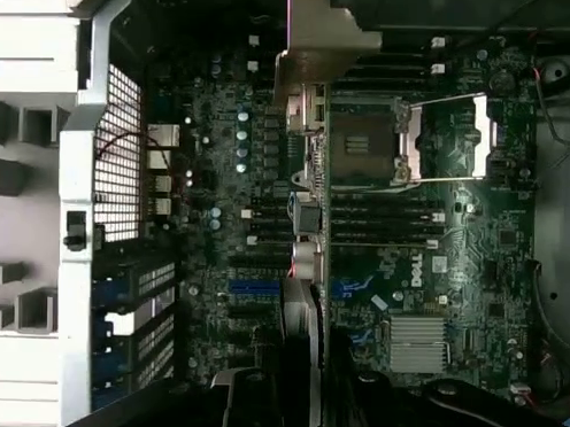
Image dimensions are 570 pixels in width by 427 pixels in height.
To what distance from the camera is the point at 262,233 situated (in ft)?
1.180

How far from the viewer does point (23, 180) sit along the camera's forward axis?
384mm

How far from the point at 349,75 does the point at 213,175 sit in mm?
136

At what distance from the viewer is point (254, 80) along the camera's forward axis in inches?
14.33

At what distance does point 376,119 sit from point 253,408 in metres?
0.301

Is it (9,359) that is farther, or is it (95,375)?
(9,359)

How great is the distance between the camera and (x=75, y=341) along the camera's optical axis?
21.9 cm

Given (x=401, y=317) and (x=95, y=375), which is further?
(x=401, y=317)

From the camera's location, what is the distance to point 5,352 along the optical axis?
389 mm

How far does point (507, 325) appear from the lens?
35.9 cm

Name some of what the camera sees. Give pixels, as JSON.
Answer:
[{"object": "silver bracket", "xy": [317, 44]}]

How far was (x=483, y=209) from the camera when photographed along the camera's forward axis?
36.0 centimetres

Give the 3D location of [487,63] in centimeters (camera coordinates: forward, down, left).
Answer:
(36.0, -12.0, -16.2)

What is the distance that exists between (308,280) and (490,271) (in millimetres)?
259

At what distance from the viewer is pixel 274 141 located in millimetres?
363

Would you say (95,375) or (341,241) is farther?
(341,241)

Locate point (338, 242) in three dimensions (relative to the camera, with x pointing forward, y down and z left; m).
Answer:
(0.362, 0.023, -0.042)

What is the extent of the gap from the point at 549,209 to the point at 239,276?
0.261m
